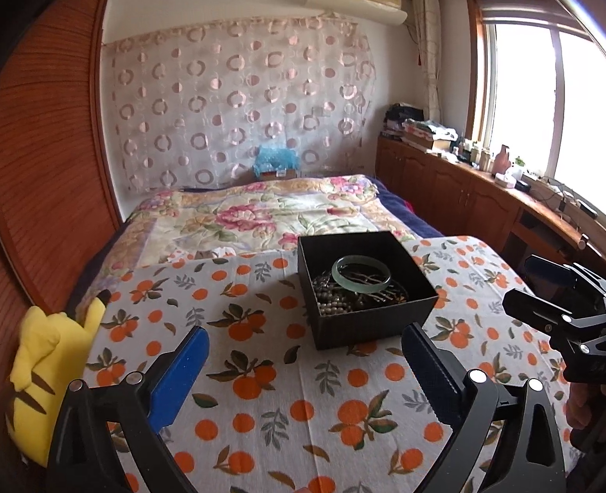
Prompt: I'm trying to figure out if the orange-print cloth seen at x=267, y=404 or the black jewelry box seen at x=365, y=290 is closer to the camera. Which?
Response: The orange-print cloth is nearer the lens.

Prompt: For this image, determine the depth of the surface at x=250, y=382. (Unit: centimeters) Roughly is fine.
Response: Somewhere near 19 cm.

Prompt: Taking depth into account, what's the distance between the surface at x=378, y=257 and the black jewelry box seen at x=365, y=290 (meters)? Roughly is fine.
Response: Somewhere around 0.09 m.

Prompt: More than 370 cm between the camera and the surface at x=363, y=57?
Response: no

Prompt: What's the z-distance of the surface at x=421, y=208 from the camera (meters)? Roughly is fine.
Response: Roughly 1.69 m from the viewpoint.

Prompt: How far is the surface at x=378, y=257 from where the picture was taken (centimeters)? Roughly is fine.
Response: Somewhere near 32 cm.

